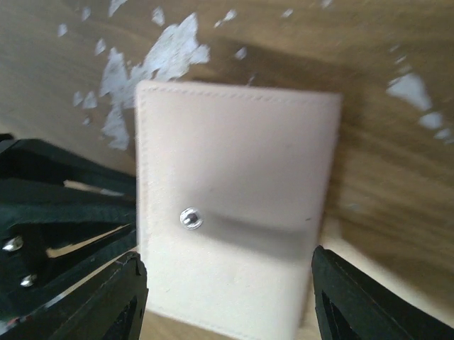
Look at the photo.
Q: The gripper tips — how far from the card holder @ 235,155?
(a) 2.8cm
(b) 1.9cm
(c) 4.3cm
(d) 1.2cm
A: c
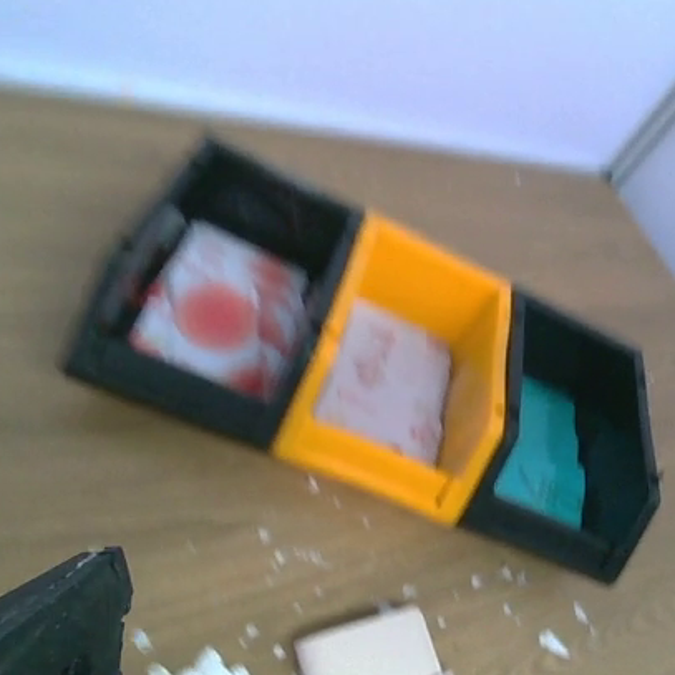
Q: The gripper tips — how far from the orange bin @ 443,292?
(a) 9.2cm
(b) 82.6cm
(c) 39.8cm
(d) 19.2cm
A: c
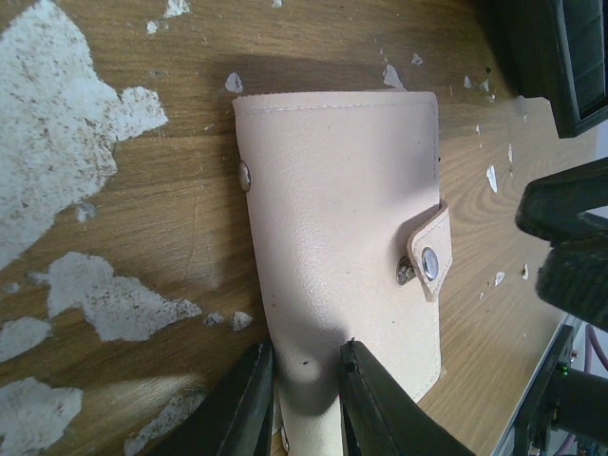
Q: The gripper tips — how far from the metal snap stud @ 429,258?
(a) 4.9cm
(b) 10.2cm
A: a
